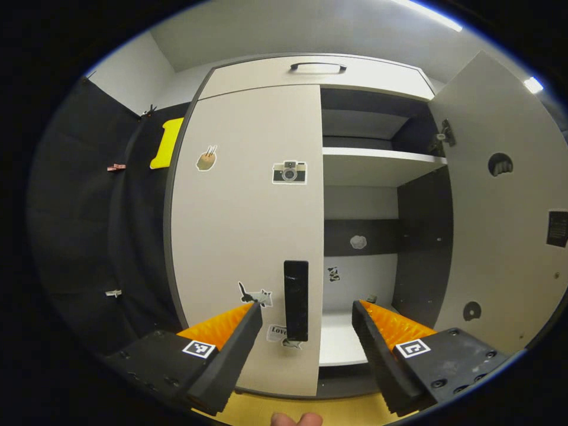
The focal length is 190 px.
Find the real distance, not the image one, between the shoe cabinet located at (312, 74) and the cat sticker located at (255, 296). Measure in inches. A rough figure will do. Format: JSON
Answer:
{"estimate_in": 19}
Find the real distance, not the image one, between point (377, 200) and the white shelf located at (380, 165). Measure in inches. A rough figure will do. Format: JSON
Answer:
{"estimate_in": 9}
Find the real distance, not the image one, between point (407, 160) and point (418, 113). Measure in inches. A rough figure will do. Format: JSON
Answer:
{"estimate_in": 7}
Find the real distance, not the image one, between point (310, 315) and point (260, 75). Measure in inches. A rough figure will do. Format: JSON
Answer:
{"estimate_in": 21}
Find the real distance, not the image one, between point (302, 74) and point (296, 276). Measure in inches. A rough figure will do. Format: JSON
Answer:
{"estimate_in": 17}
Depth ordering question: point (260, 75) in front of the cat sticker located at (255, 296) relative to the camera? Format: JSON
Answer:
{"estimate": false}
